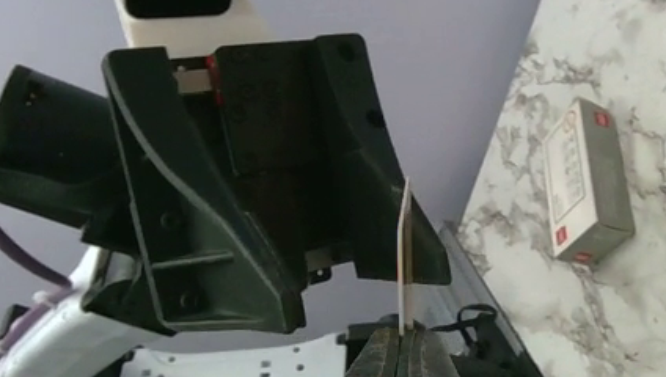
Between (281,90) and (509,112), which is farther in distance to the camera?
(509,112)

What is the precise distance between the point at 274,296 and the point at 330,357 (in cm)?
34.5

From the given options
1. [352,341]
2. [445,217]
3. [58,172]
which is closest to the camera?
[58,172]

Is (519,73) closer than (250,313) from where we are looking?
No

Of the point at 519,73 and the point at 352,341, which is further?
the point at 519,73

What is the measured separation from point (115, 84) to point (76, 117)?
9.3 cm

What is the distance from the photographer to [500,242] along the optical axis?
26.17 inches

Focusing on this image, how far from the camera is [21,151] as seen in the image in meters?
0.321

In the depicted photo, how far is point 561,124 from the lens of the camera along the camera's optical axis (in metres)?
0.522

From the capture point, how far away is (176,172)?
0.760 ft

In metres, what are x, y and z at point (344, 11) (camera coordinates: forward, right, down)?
(0.736, 0.015, -0.182)

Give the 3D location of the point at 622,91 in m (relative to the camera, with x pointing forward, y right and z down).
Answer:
(0.507, 0.223, -0.076)

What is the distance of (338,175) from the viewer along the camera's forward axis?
10.89 inches

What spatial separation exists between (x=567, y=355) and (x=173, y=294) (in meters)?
0.351

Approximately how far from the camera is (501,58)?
761mm

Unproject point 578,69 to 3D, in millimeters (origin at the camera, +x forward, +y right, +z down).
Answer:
(588, 217, -105)

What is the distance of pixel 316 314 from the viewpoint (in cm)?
86.1

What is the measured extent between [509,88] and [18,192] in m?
0.568

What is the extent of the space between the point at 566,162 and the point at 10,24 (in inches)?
21.05

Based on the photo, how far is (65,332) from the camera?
0.468 meters

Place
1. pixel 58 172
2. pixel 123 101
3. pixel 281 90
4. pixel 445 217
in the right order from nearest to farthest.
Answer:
pixel 123 101, pixel 281 90, pixel 58 172, pixel 445 217

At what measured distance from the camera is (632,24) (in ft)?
1.696
